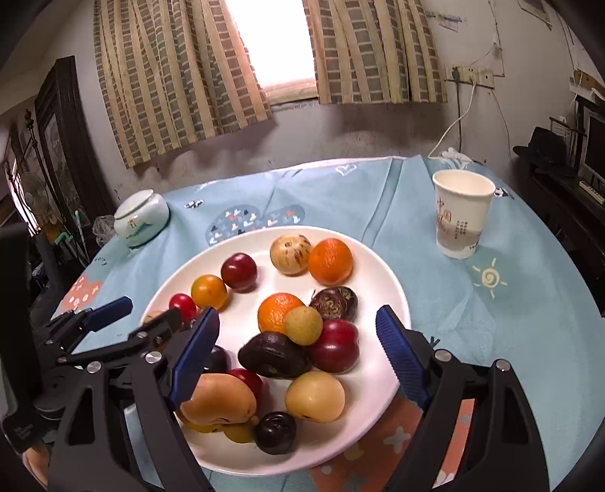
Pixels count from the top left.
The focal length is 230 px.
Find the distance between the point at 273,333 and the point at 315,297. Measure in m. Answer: Close to 0.061 m.
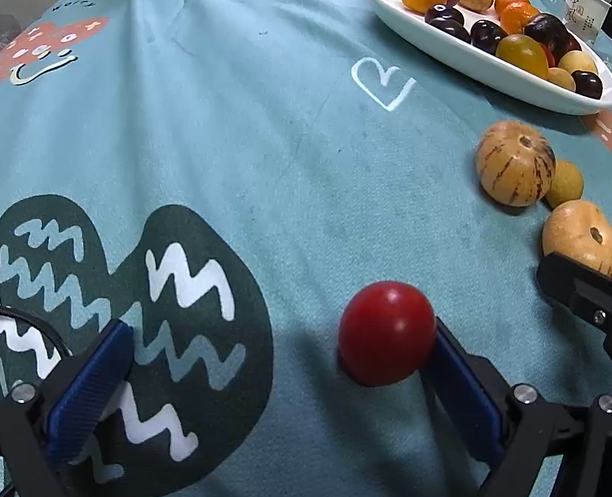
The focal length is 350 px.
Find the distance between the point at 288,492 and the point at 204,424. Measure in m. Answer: Close to 0.034 m.
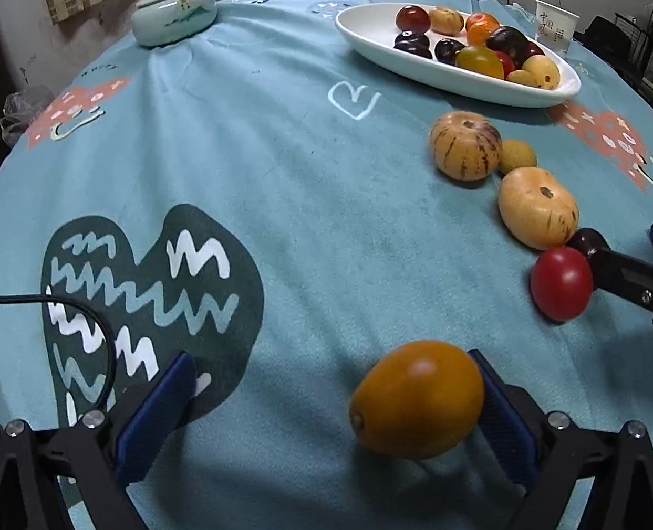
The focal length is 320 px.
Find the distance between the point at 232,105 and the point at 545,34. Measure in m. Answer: Close to 0.449 m.
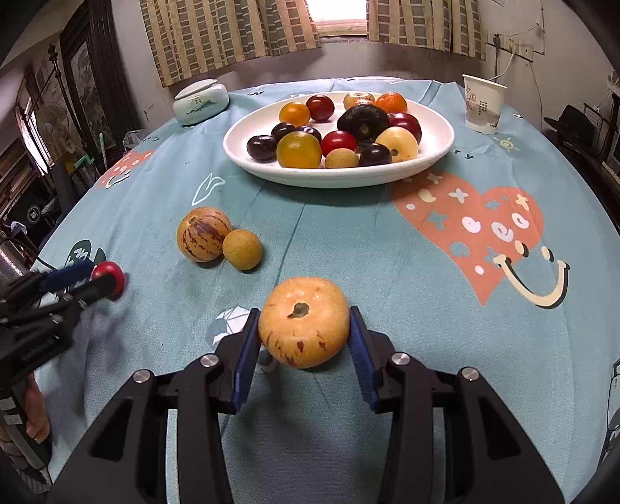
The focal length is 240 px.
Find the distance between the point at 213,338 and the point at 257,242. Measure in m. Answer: Close to 0.067 m.
